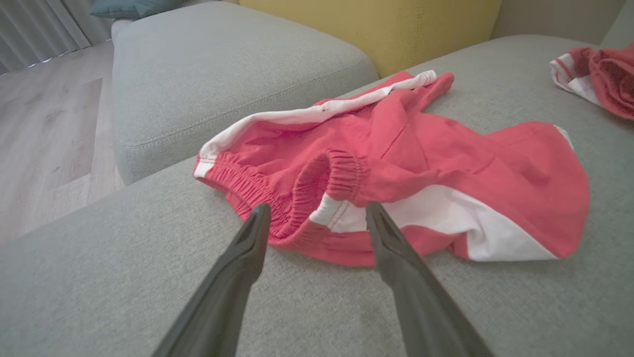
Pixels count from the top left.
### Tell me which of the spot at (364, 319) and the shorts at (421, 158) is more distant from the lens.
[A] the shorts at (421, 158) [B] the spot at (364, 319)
A

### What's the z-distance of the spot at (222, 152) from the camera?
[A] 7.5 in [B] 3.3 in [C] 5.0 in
A

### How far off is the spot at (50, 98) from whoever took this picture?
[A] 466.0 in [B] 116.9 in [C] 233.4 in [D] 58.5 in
D

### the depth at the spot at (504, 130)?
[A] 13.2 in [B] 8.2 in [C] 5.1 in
B

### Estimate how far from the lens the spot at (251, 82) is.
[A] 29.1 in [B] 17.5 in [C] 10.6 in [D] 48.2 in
B

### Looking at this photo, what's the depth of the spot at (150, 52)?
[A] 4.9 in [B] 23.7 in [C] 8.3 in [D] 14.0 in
B

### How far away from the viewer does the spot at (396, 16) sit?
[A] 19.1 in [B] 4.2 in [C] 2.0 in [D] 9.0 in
A

